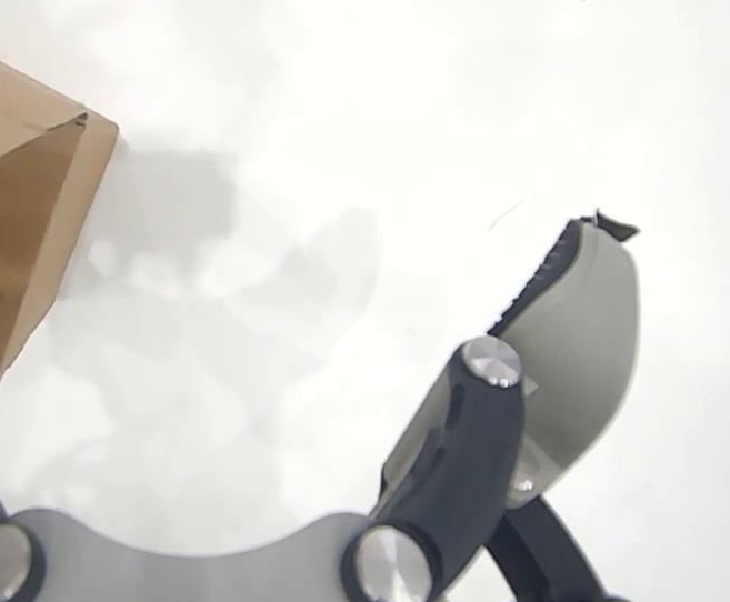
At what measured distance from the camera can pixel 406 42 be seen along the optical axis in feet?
0.707

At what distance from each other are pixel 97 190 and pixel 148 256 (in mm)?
34

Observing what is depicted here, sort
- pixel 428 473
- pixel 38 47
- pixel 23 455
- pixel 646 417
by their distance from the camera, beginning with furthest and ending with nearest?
pixel 646 417, pixel 23 455, pixel 38 47, pixel 428 473

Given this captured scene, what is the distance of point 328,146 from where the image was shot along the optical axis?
0.714 feet

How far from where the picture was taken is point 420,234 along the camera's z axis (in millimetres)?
243

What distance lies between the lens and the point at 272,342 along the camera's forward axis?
236mm

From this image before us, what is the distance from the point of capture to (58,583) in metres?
0.055

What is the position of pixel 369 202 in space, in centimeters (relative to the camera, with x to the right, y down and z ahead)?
(0.1, -4.0, 23.1)

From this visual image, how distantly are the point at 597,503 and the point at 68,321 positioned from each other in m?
0.277

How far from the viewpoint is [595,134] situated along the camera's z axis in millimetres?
257

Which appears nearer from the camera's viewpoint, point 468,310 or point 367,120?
point 367,120

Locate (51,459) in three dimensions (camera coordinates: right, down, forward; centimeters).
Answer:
(-13.6, 7.3, 21.9)

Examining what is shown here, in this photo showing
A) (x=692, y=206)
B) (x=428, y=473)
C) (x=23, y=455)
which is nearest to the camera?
(x=428, y=473)

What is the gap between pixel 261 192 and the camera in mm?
214

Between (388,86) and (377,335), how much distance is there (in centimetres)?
10.8

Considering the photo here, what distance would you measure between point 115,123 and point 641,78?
23.2 centimetres

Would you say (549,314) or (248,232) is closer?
(549,314)

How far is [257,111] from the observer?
0.203 meters

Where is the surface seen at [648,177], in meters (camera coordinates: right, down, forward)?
(0.127, -0.056, 0.272)

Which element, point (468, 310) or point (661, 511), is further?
point (661, 511)

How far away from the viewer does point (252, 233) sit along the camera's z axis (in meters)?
0.218

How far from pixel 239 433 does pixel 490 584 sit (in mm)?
159

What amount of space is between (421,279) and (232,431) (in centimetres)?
10.7
